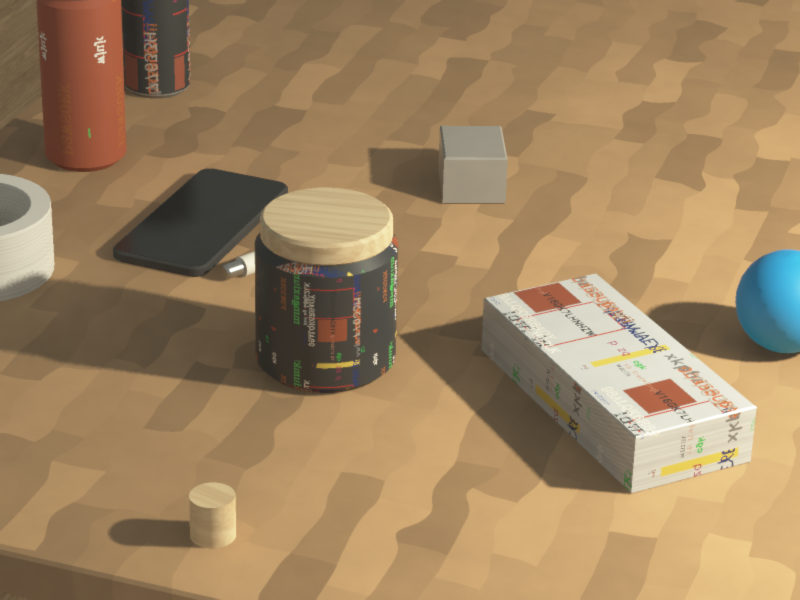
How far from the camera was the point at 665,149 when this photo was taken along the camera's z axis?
1.778m

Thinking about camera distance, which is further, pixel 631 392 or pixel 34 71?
pixel 34 71

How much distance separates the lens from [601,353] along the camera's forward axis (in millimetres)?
1418

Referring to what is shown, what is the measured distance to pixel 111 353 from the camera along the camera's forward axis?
4.867ft

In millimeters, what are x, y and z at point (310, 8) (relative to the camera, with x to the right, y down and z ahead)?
(-78, -254, 2021)

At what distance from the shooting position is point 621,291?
1572mm

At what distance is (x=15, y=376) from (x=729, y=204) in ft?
1.810

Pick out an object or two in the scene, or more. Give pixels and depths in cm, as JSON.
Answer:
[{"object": "phone", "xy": [199, 222], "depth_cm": 163.2}, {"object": "jar", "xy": [326, 290], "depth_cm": 140.4}]

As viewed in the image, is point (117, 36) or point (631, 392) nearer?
point (631, 392)

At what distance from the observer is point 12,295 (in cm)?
154.4

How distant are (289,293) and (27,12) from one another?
9.005 ft

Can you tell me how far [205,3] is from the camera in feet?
6.648

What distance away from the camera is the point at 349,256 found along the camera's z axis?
1.400 metres

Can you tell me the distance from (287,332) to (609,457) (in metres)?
0.214

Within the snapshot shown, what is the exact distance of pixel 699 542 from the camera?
1.310 metres

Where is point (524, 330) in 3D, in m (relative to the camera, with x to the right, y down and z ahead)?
(0.077, 0.019, 1.441)

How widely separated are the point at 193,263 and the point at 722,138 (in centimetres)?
46.0

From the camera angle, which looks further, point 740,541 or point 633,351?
point 633,351
